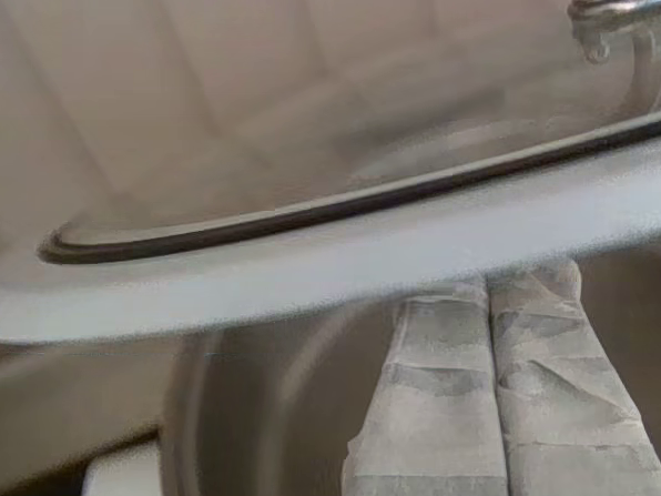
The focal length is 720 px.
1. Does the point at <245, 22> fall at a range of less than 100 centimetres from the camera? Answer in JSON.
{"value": true}
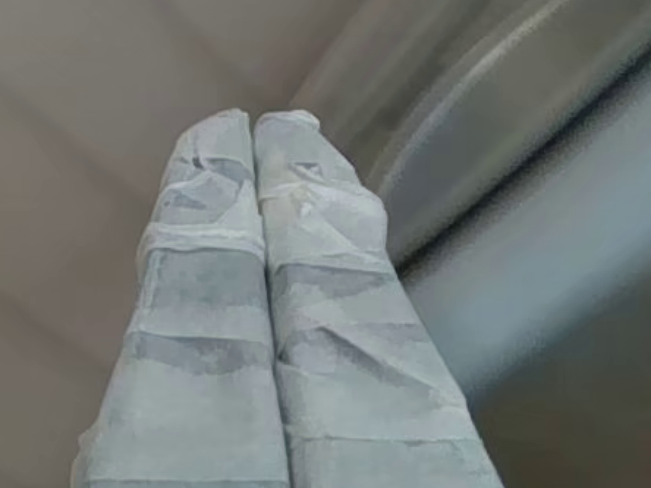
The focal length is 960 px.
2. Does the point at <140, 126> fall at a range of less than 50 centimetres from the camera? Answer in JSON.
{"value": true}
